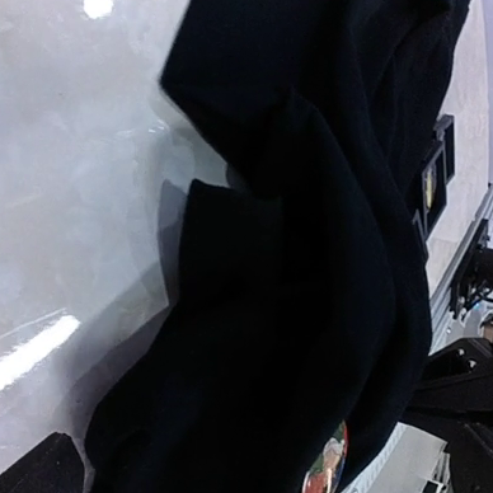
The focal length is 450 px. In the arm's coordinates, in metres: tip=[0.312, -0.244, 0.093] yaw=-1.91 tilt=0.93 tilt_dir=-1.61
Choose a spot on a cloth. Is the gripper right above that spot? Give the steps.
Cloth: at (310, 60)
Going straight down, the gripper lands at: (72, 353)
Offset right in the image ~ 0.129 m
Offset up in the image ~ 0.112 m
Image right, in the arm's axes = (cos(yaw), sin(yaw)) = (cos(-1.91), sin(-1.91)) = (-0.333, -0.943)
Image up, in the arm's axes = (-sin(yaw), cos(yaw)) = (0.943, -0.333)
Move = offset right * image right + offset up * image up = 0.129 * (-0.333, -0.943) + 0.112 * (0.943, -0.333) = (0.063, -0.159) m
New position = tip + move = (0.312, -0.244) + (0.063, -0.159) = (0.375, -0.403) m
Length of the move = sqrt(0.063**2 + (-0.159)**2) = 0.171 m
Lined up (within 0.02 m)? 0.171 >= 0.02, so no
